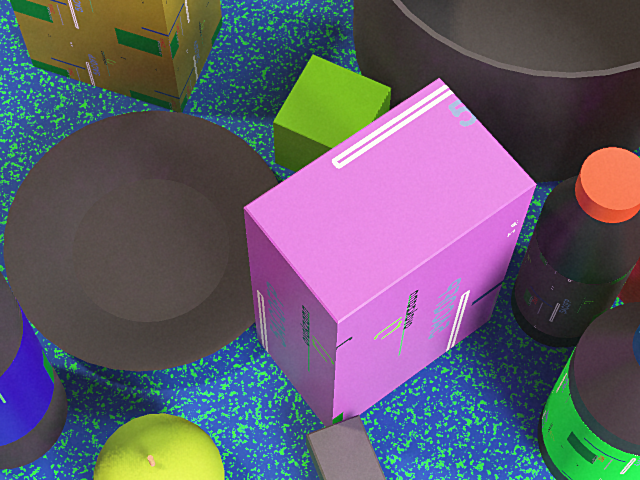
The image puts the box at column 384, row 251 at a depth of 53.7 cm.
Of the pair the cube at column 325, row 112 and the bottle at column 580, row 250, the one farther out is the cube.
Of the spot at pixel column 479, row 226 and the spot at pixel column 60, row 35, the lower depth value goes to the spot at pixel column 479, row 226.
